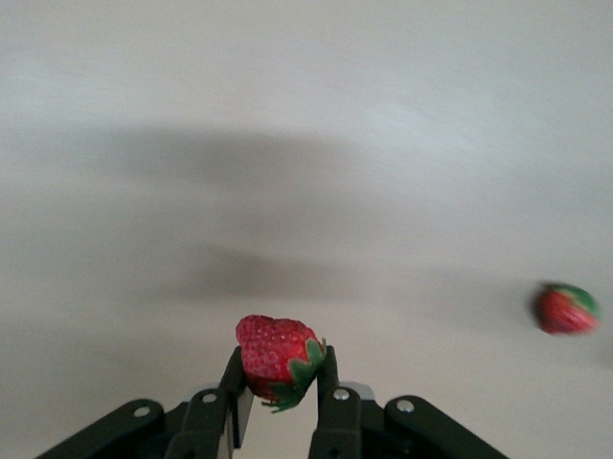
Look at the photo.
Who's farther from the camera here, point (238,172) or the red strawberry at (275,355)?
point (238,172)
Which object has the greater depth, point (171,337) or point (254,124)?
point (171,337)
